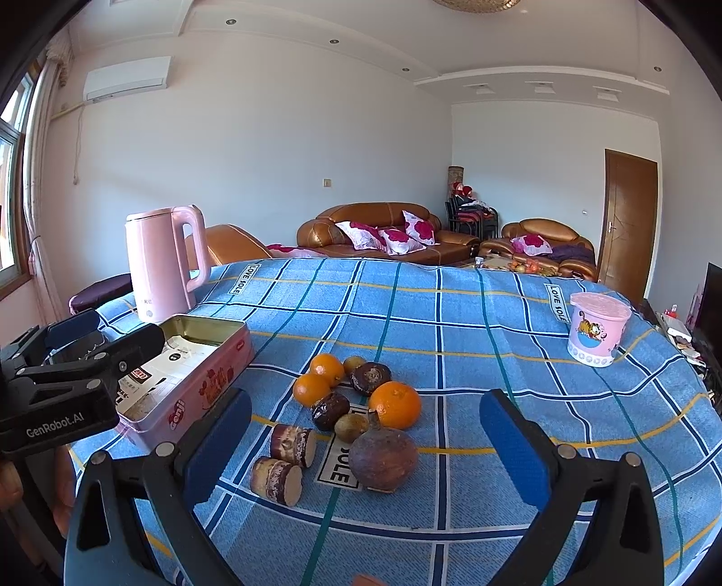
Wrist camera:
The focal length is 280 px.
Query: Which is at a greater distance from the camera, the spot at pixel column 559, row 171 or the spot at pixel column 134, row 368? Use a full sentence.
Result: Ranking the spot at pixel column 559, row 171 and the spot at pixel column 134, row 368 by depth, the farther comes out as the spot at pixel column 559, row 171.
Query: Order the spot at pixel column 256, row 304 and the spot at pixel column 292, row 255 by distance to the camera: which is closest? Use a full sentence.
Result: Depth-wise, of the spot at pixel column 256, row 304 and the spot at pixel column 292, row 255, the nearer is the spot at pixel column 256, row 304.
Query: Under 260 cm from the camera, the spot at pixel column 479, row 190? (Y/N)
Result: N.
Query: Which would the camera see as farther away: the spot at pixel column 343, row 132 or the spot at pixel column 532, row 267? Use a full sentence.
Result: Of the spot at pixel column 343, row 132 and the spot at pixel column 532, row 267, the more remote from the camera is the spot at pixel column 343, row 132.
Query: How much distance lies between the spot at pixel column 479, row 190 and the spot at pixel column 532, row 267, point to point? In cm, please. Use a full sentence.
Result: The 3D distance between the spot at pixel column 479, row 190 and the spot at pixel column 532, row 267 comes to 274 cm.
